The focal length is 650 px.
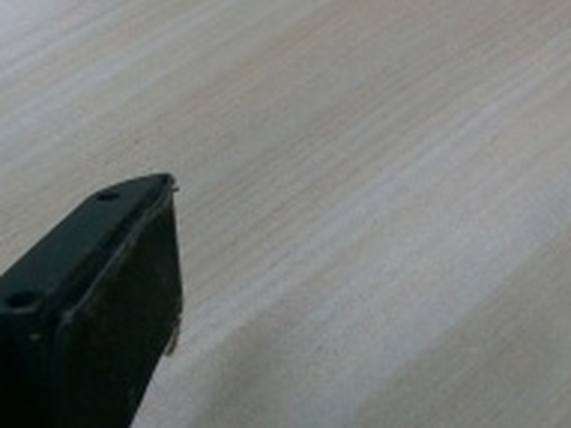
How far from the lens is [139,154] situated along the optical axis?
0.486 feet

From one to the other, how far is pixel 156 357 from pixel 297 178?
2.27 inches

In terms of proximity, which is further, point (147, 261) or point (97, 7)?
point (97, 7)

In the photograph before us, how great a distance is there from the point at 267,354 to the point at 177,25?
87mm

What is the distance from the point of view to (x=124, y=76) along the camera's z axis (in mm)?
159

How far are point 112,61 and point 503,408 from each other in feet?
0.386

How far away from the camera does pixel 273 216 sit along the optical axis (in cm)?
13.8

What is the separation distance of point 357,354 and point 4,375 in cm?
6.8

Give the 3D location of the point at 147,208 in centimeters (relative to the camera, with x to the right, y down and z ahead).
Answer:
(-1.8, -0.1, 9.0)

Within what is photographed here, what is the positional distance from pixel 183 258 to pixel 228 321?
17mm

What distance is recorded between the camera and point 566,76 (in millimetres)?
146

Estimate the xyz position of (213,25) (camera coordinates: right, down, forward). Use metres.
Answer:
(-0.018, -0.048, 0.164)

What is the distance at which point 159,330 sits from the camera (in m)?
0.096

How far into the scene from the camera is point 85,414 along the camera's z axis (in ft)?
0.244

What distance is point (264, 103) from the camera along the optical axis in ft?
0.495

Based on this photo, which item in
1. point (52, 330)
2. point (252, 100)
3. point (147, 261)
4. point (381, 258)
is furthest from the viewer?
point (252, 100)

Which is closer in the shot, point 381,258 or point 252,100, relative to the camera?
point 381,258

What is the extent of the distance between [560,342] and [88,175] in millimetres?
104

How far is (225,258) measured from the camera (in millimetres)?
135

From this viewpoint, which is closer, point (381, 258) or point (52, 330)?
point (52, 330)

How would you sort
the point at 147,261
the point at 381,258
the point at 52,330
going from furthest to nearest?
the point at 381,258 > the point at 147,261 > the point at 52,330

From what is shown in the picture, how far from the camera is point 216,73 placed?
0.157 m

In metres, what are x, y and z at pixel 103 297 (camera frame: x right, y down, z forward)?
(-0.020, 0.009, 0.077)
